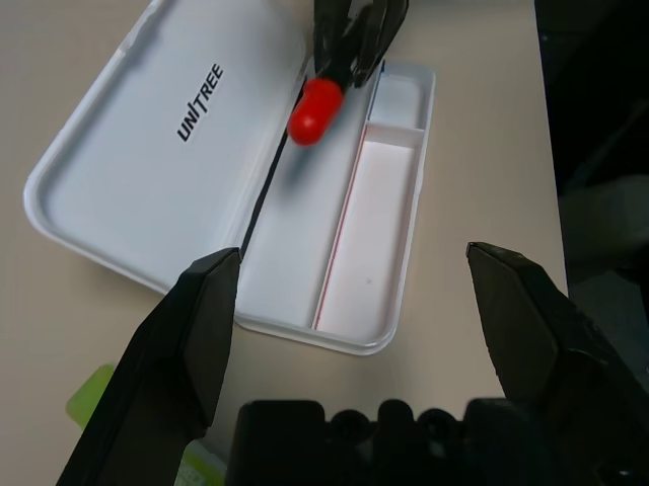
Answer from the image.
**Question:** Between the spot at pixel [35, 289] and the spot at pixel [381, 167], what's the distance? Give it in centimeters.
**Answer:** 20.0 centimeters

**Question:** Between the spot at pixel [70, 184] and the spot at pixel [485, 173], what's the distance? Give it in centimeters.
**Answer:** 21.9 centimeters

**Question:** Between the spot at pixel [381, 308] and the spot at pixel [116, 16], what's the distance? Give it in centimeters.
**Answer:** 29.5 centimeters

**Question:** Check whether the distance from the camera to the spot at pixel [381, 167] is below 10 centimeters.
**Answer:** nope

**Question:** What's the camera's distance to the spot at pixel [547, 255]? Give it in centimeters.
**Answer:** 22.2 centimeters

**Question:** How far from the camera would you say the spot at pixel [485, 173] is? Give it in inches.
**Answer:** 9.7 inches

